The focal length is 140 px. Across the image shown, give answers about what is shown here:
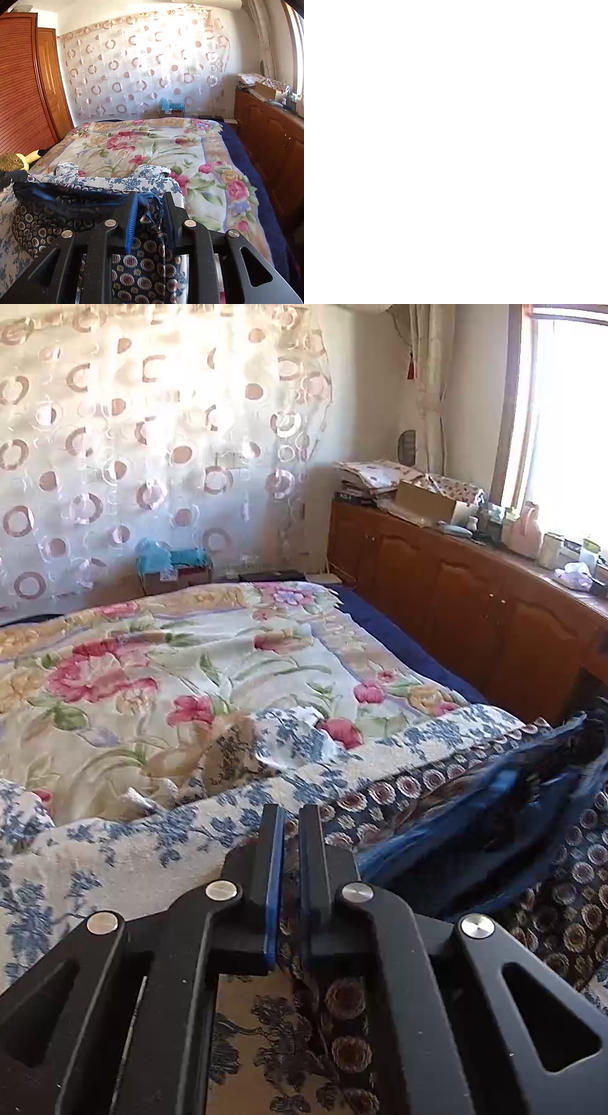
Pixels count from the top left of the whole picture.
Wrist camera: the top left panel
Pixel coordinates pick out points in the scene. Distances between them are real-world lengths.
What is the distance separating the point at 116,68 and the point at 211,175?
1650 millimetres

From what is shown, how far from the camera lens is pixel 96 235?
6.3 centimetres

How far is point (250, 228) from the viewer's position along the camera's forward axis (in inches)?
14.80

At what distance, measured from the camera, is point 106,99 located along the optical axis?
180.2 cm

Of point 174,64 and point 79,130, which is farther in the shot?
point 174,64

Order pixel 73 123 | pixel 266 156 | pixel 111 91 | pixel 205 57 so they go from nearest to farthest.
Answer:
pixel 266 156, pixel 205 57, pixel 111 91, pixel 73 123

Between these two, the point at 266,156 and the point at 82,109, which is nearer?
the point at 266,156

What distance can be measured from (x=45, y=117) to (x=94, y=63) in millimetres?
1030

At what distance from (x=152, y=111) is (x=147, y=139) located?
969 mm

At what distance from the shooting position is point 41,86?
34.23 inches

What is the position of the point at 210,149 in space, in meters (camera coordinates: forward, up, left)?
(0.821, 0.020, -0.349)

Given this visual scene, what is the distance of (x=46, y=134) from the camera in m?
1.012

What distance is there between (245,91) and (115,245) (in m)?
1.844

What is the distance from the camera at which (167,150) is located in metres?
0.844

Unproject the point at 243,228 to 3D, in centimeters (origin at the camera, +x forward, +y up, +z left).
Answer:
(38.2, -26.5, -32.7)

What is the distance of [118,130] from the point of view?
3.751 feet

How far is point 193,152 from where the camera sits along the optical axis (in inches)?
31.67
